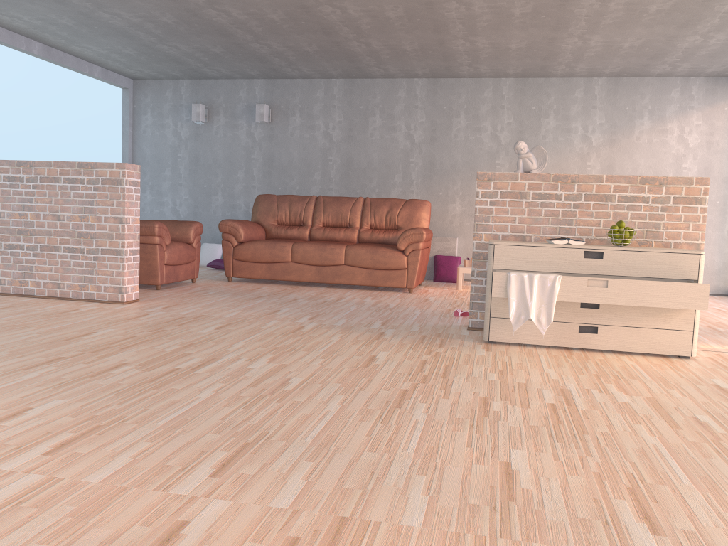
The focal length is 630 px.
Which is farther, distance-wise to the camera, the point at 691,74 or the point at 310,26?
the point at 691,74

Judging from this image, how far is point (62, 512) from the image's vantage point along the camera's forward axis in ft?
4.85

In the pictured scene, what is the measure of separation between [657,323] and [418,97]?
16.4 feet

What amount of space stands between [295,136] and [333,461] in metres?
6.76

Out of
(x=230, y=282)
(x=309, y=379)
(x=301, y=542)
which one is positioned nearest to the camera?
(x=301, y=542)

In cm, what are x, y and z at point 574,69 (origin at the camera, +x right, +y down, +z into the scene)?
(235, -227, 702)

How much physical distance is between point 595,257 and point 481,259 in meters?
0.78

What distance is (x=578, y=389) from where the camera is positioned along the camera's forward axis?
9.15 feet

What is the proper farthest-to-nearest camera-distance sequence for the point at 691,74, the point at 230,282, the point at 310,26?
the point at 691,74
the point at 230,282
the point at 310,26

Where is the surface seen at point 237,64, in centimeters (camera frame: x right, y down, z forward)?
(-150, -246, 743)

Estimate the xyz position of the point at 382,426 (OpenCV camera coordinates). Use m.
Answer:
(0.07, 0.53, 2.19)

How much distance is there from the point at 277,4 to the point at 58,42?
2.97 meters

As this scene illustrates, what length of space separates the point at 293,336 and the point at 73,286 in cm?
212

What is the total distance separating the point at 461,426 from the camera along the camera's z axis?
2.22 m

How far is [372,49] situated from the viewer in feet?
21.4

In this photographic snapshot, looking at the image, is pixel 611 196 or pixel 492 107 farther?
pixel 492 107

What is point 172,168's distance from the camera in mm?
8535

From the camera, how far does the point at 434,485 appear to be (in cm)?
172

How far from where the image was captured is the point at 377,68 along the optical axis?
7.36m

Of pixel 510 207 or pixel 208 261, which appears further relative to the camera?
pixel 208 261

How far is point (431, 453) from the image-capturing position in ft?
6.39

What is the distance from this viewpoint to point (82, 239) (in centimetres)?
479

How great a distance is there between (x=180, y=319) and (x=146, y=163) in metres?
5.08
